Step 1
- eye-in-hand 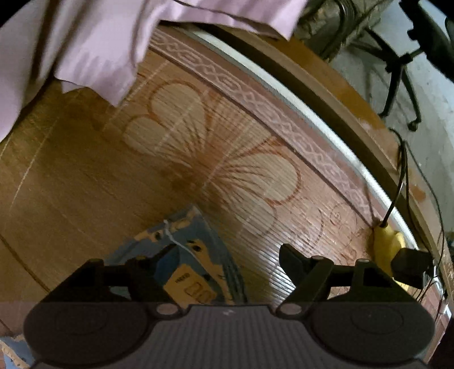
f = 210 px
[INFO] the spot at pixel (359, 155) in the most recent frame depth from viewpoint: 24 centimeters
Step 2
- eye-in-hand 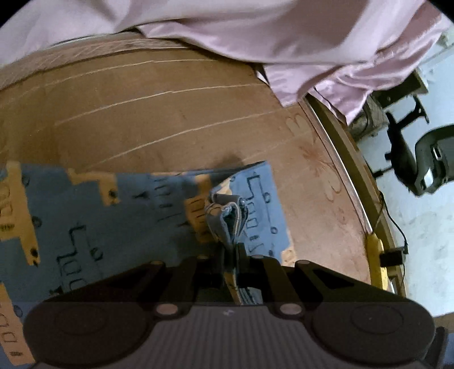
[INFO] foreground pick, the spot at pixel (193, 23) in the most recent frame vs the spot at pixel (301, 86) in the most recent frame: The spot at pixel (193, 23) in the most recent frame
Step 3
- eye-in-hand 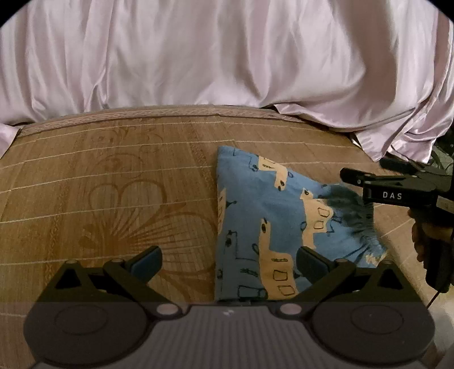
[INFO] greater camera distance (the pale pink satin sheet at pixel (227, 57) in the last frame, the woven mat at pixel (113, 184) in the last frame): The pale pink satin sheet
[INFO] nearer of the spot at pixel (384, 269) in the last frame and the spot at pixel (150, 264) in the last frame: The spot at pixel (384, 269) in the last frame
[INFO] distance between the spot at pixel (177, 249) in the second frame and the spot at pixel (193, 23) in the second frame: 32 centimeters
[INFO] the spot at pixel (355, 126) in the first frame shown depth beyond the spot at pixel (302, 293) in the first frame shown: 14 centimeters
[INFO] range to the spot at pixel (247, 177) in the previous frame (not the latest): 21 centimeters
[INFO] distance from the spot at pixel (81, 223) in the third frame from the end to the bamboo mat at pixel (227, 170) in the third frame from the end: 16 centimeters
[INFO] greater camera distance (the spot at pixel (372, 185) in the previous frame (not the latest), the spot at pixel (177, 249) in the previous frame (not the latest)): The spot at pixel (372, 185) in the previous frame (not the latest)
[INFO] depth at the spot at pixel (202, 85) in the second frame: 27 centimeters
